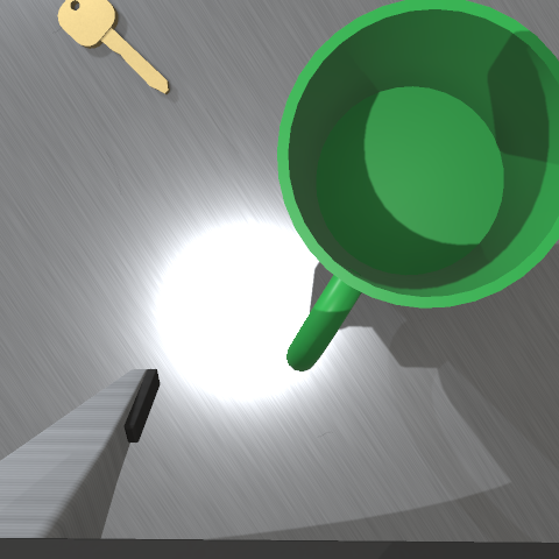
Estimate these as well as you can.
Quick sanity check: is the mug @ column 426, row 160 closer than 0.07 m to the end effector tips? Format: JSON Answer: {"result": false}
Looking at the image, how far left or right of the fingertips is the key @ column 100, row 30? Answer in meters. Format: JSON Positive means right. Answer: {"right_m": -0.107}
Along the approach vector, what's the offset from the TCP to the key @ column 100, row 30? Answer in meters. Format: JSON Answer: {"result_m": 0.169}
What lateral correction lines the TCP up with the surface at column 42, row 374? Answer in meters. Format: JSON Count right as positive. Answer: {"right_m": -0.137}
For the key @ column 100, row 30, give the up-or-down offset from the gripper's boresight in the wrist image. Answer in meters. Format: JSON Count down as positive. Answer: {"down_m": -0.035}
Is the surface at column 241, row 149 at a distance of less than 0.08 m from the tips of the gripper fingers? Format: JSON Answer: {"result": false}
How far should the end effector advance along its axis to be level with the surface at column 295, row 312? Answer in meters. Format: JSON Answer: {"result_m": 0.116}
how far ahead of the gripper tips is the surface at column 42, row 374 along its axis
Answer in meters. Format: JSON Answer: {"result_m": 0.109}
